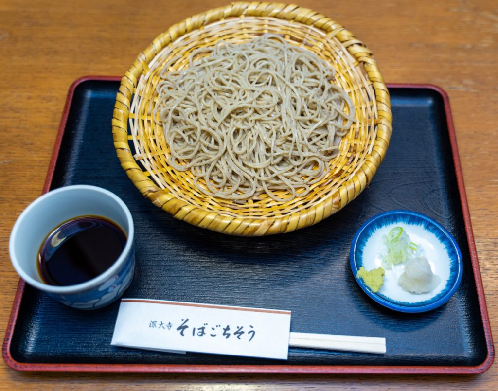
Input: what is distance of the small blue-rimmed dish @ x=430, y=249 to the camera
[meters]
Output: 0.504 m
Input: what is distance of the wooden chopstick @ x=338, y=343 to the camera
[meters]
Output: 0.474 m
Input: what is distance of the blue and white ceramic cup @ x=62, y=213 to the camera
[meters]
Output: 0.476 m
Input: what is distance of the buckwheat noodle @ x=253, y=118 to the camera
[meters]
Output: 0.541 m
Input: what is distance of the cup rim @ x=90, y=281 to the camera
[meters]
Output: 0.429 m
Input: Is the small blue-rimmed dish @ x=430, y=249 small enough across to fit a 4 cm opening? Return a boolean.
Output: false
